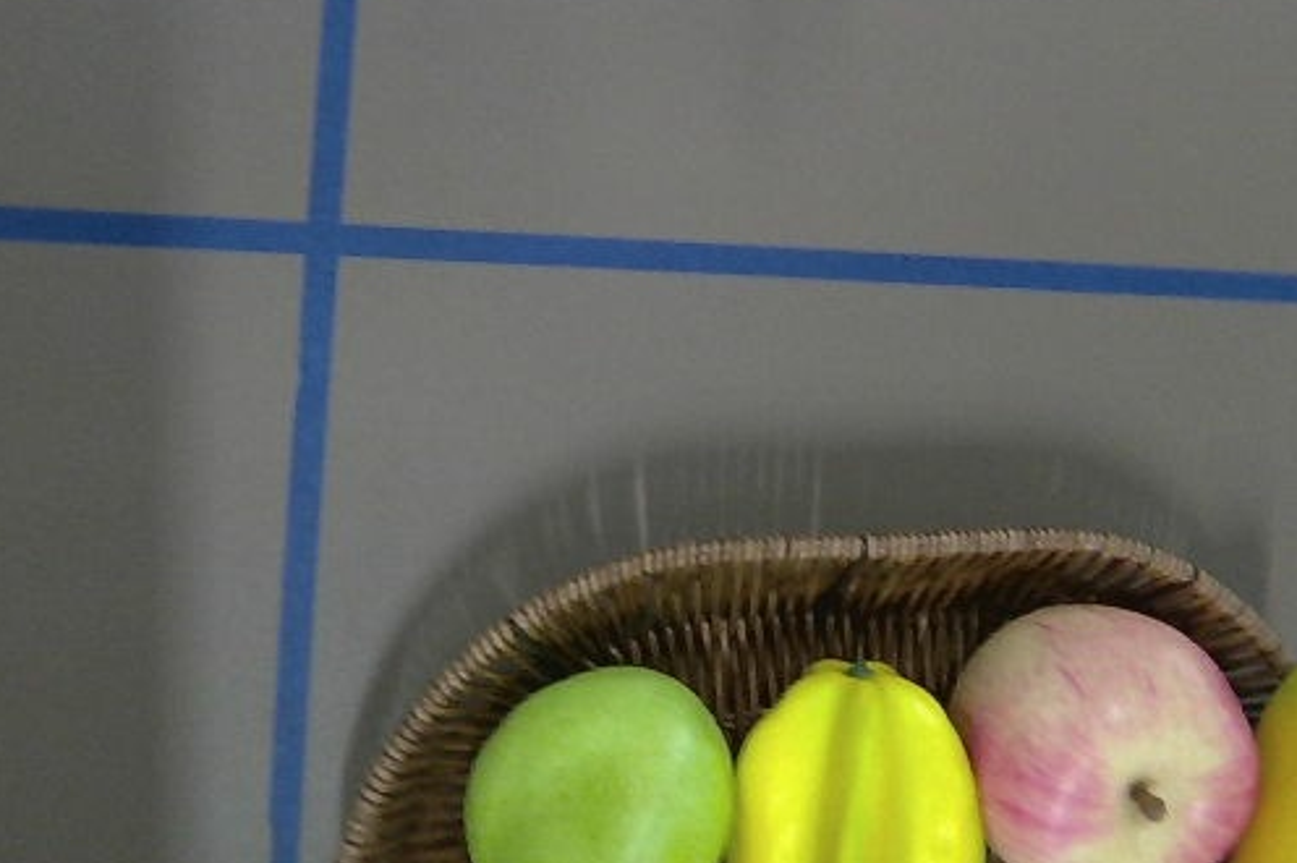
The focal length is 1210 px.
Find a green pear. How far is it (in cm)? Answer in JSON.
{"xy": [589, 798], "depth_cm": 31.9}
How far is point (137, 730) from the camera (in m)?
0.361
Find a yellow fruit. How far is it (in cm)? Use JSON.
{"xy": [856, 809], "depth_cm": 32.6}
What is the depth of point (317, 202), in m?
0.360
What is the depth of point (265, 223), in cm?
35.8
